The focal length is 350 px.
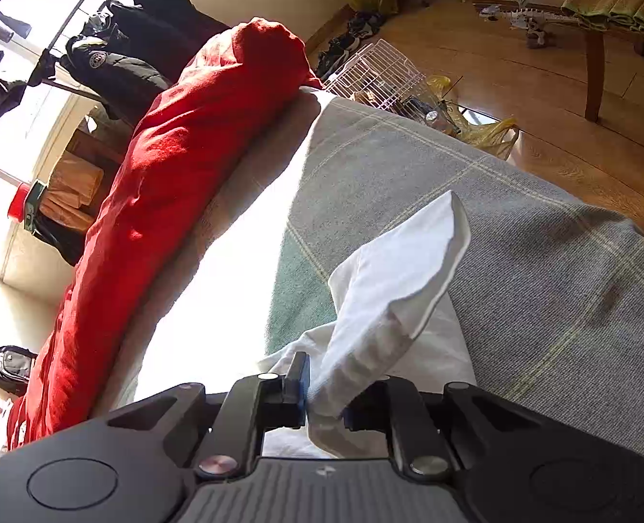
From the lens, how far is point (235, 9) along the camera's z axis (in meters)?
1.696

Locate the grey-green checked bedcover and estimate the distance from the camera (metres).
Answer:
(530, 261), 0.195 metres

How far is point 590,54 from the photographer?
0.495 m

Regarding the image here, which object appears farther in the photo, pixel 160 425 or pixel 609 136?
pixel 609 136

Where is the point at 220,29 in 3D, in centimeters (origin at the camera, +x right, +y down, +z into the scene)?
(-50.1, -115.4, 145.8)

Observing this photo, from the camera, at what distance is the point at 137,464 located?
0.050 metres

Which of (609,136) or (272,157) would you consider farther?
(609,136)

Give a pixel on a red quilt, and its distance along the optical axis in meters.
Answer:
(160, 180), 0.504 meters

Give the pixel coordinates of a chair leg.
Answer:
(594,74)

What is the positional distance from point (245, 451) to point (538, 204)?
238mm

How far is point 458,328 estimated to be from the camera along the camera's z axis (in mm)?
197

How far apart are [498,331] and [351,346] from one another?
0.133 meters

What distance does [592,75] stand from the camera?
1.790ft

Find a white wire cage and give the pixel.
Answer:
(376, 74)

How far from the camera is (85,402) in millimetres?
615

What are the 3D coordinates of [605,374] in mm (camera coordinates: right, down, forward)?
(144, 55, 132)

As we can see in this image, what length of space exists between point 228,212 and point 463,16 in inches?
56.23

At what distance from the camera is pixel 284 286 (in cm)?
30.9

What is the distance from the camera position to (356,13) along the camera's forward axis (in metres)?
1.684

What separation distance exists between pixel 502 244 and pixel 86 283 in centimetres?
65.1

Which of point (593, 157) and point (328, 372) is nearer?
point (328, 372)
